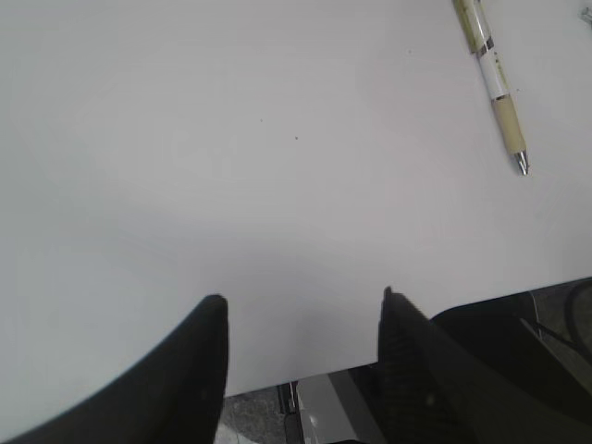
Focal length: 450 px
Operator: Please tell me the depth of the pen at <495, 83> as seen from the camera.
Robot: 30.7 cm
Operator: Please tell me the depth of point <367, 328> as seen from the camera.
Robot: 30.6 cm
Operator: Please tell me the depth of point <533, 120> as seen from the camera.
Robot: 31.8 cm
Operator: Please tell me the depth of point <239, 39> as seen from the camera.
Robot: 30.0 cm
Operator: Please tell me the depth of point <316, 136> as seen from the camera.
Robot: 30.4 cm
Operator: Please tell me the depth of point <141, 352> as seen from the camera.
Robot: 29.3 cm
